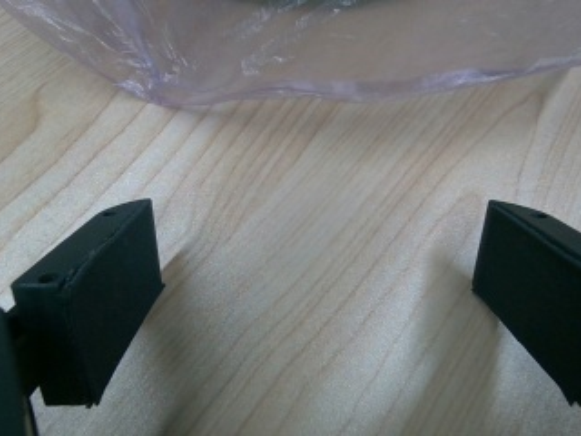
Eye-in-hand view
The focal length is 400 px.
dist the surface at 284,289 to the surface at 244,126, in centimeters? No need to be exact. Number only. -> 5
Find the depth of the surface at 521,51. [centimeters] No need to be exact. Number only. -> 13
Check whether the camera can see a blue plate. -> no
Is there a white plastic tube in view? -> no
